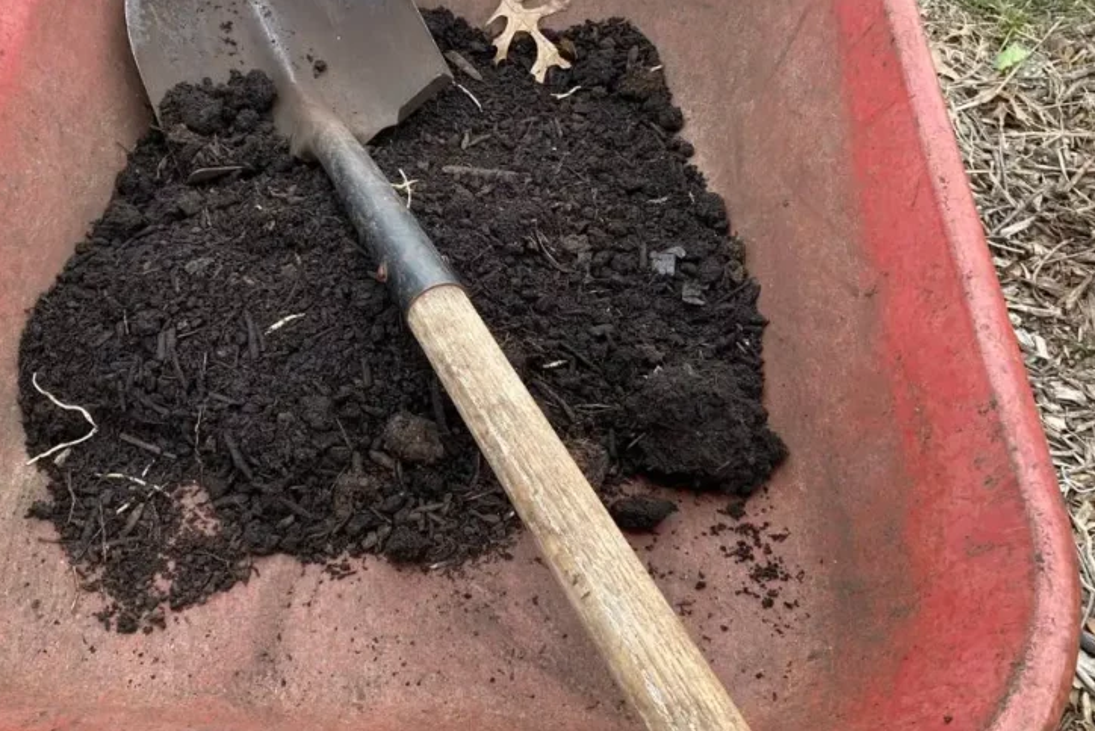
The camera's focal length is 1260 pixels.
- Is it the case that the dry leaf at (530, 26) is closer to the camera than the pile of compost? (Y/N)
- N
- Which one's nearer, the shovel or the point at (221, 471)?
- the point at (221, 471)
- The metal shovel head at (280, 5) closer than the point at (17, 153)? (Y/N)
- N
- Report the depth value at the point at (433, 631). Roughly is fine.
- about 75 cm
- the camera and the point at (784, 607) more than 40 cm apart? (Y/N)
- Y
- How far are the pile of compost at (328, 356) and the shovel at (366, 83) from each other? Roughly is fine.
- about 29 cm
